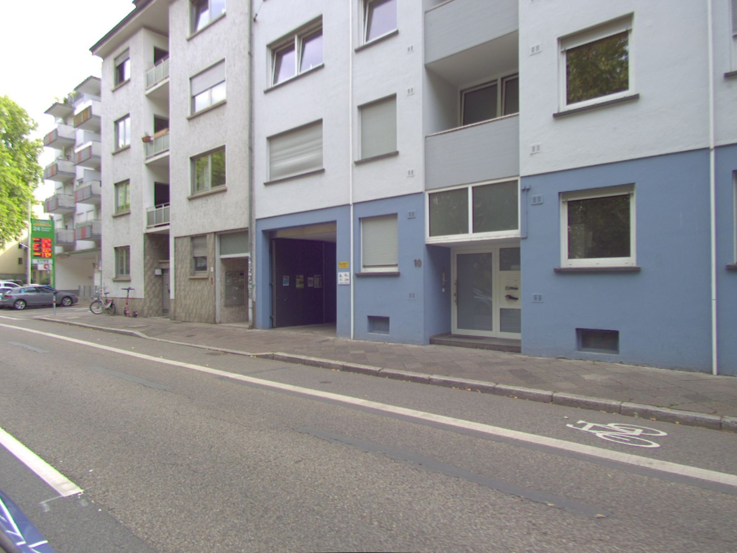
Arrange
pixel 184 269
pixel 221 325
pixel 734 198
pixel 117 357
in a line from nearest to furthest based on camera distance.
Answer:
pixel 734 198 < pixel 117 357 < pixel 221 325 < pixel 184 269

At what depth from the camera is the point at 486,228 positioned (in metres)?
9.41

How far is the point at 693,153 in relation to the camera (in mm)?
7091

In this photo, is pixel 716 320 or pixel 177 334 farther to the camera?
pixel 177 334

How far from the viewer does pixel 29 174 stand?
6811 centimetres

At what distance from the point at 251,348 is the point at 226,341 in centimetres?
173

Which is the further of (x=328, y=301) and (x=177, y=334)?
(x=328, y=301)

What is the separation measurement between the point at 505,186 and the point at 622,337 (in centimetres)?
345

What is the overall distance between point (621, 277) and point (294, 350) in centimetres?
675

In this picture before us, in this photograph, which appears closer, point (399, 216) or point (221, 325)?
point (399, 216)

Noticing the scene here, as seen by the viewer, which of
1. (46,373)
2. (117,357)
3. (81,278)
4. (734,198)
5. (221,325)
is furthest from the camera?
(81,278)

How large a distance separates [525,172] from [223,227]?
10.3m

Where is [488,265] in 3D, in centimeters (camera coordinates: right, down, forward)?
(276, -24, 1056)

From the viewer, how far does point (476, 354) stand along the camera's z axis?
9.18 meters

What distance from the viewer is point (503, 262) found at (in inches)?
405

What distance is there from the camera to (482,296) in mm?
10622

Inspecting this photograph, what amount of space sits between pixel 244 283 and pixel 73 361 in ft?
24.1

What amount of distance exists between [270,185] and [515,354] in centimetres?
856

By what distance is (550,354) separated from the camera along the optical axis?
333 inches

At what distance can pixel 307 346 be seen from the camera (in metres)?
11.2

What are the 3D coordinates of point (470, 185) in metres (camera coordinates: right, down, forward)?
(2.14, -1.83, 9.56)

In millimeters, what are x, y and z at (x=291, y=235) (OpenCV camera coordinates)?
(-2269, -1175, 13636)

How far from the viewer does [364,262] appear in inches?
453
